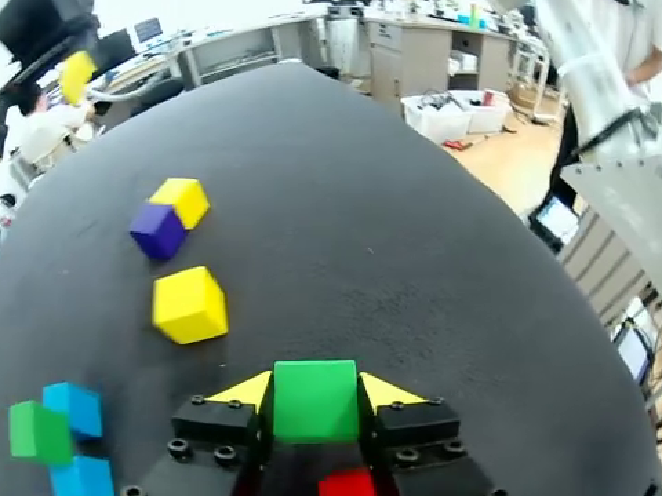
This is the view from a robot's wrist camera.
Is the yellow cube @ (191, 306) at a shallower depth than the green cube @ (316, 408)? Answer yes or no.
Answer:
no
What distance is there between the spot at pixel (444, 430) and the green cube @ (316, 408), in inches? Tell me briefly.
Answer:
Measured point to point, the spot at pixel (444, 430) and the green cube @ (316, 408) are 2in apart.
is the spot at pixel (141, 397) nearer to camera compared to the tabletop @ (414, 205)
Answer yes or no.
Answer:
yes
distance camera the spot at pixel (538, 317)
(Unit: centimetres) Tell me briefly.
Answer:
The spot at pixel (538, 317) is at a depth of 15cm.
